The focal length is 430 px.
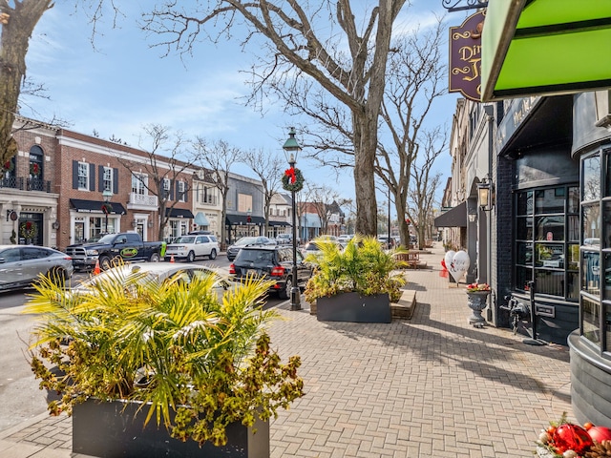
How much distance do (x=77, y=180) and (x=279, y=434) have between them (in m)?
30.5

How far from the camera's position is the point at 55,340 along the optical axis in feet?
10.6

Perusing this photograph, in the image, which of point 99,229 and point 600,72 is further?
point 99,229

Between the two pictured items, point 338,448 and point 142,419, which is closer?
point 142,419

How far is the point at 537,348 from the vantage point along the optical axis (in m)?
7.04

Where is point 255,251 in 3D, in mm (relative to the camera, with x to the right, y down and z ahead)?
(-1533, 686, 13289)

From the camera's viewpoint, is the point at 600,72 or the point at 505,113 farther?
the point at 505,113

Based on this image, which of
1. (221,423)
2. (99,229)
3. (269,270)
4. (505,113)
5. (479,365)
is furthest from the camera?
(99,229)

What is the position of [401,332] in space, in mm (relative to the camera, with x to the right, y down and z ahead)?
(1865, 2013, 8445)

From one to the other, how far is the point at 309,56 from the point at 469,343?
8.37 meters

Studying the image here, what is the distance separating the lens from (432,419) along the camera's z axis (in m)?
4.49

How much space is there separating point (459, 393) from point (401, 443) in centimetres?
153

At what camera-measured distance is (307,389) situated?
17.5 feet

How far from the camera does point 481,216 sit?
13.6m

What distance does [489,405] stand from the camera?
486cm

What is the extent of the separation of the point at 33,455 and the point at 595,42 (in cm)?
520

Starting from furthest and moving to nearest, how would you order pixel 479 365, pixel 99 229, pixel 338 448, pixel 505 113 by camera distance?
pixel 99 229, pixel 505 113, pixel 479 365, pixel 338 448

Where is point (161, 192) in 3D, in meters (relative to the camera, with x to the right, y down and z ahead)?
(-11.78, -3.01, 35.62)

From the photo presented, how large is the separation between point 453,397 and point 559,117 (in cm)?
411

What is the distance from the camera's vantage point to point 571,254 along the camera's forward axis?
6.91 metres

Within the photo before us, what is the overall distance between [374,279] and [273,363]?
657 centimetres

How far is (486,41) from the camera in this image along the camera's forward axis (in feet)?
8.26

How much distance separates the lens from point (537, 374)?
586 cm
